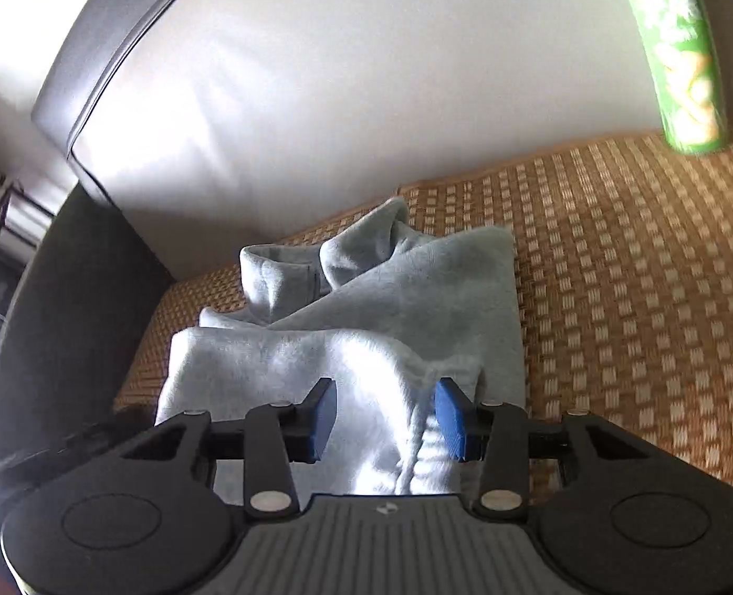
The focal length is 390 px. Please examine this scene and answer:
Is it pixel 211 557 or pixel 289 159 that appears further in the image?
pixel 289 159

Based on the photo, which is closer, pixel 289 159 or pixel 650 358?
pixel 650 358

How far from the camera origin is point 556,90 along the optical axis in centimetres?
28.3

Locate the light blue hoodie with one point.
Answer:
(356, 331)

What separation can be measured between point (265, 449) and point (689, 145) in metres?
0.357

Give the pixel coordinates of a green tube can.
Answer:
(687,58)

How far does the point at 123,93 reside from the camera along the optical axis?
0.383 metres

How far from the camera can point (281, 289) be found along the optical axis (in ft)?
1.067

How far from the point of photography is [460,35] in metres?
0.273

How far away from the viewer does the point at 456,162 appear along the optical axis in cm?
36.7

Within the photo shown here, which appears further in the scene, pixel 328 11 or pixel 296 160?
pixel 296 160

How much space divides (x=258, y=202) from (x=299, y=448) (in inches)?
17.26

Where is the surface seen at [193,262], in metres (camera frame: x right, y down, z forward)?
(-0.298, -0.062, 0.624)

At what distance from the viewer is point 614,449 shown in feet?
0.224

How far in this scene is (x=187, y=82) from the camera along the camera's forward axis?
363mm

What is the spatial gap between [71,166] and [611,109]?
78.1 centimetres

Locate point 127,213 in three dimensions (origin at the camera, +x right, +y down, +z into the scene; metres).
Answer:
(-0.416, -0.146, 0.575)

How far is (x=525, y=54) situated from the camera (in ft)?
0.880

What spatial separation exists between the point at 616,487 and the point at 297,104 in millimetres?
405

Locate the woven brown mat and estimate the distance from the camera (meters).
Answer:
(640,294), 0.186 meters
